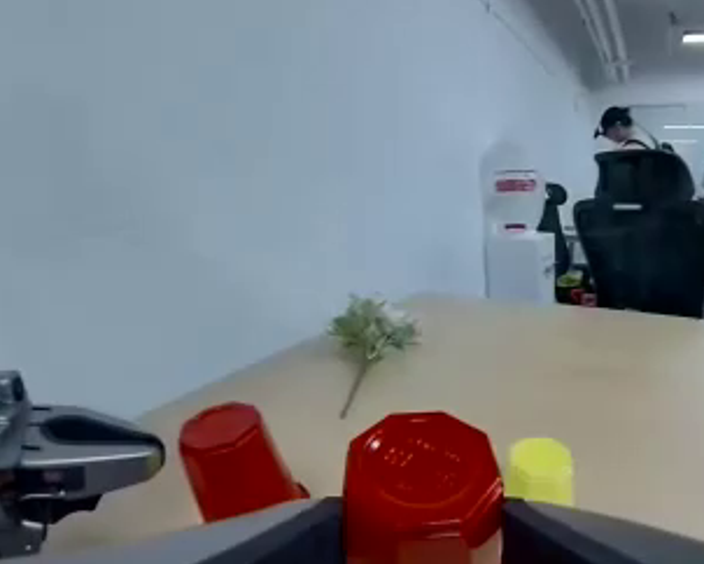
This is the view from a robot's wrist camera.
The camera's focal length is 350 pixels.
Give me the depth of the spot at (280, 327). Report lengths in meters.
0.877

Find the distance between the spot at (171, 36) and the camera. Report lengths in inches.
26.0

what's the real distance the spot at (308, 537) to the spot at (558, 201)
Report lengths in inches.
96.7

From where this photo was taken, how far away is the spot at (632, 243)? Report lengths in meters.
0.887

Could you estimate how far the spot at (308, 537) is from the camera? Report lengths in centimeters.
7.6

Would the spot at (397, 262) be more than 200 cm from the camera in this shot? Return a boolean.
false

